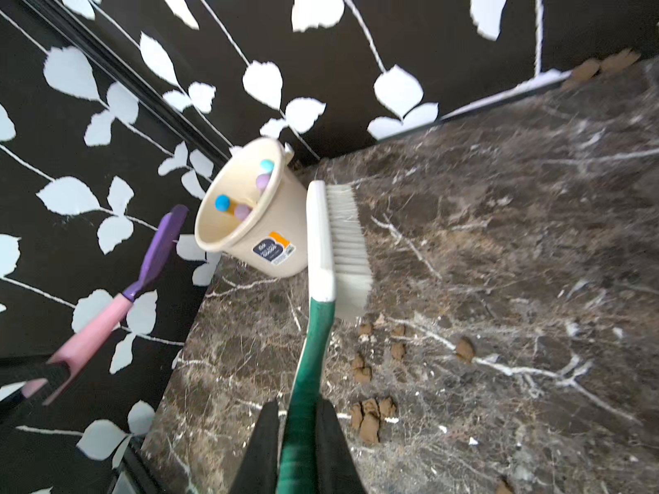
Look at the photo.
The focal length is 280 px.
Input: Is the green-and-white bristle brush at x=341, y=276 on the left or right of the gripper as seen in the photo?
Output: right
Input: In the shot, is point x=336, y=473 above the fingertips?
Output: no
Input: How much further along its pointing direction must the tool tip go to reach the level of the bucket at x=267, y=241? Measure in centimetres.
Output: about 35.1 centimetres
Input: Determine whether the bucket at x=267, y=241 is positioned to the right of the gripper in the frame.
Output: no
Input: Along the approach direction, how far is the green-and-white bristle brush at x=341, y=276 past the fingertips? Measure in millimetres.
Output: about 38 millimetres
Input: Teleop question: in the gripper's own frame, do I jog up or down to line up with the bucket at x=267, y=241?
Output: down
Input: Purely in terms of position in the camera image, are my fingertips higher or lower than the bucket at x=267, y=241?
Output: lower
